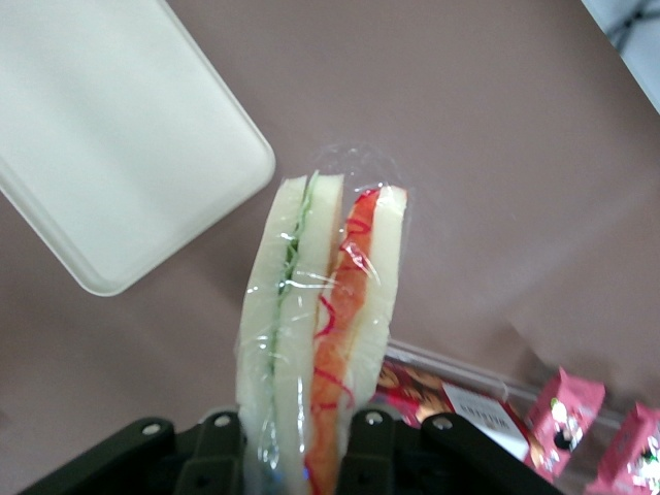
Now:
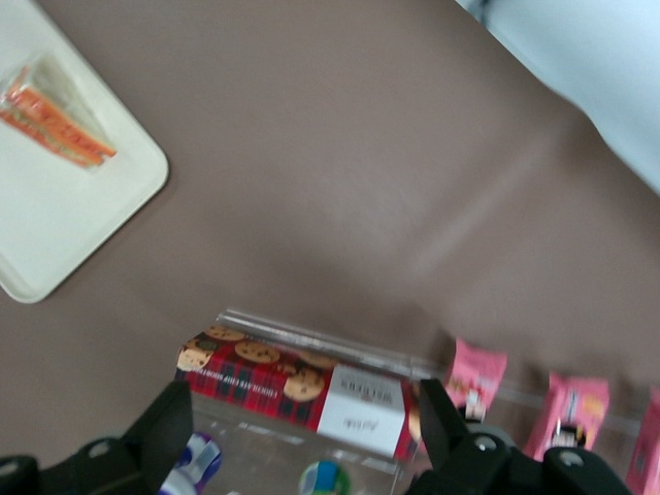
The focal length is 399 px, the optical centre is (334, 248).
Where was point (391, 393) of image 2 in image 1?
[502, 417]
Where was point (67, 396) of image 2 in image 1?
[141, 394]
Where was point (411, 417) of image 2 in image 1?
[533, 446]
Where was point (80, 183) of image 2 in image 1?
[169, 169]
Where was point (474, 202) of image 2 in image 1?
[579, 233]
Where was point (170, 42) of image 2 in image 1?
[285, 22]
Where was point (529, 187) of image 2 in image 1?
[632, 223]
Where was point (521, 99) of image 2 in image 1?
[640, 136]
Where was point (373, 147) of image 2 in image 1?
[491, 168]
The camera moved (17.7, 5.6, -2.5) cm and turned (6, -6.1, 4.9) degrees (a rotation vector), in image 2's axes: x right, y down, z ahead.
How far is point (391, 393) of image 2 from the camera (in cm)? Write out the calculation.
In image 1: (502, 417)
Lens distortion: small
Corrected for the turn = (502, 417) rotated by (-6, 6.1, -4.9) degrees = (583, 461)
Shift in x = 583 - 391 = 192 px
Pixels from centre = 583 - 334 = 249 px
Depth = (focal length × move right - pixels from centre × move ahead) / shift = (399 × 17.7 - 249 × (-2.5)) / 192 = (7062.3 - (-622.5)) / 192 = 7684.8 / 192 = 40.0 cm
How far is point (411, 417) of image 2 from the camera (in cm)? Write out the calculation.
In image 1: (533, 446)
Lens distortion: small
Corrected for the turn = (533, 446) rotated by (-6, 6.1, -4.9) degrees = (625, 494)
Shift in x = 625 - 411 = 214 px
Pixels from centre = 625 - 334 = 291 px
Depth = (focal length × move right - pixels from centre × move ahead) / shift = (399 × 17.7 - 291 × (-2.5)) / 214 = (7062.3 - (-727.5)) / 214 = 7789.8 / 214 = 36.4 cm
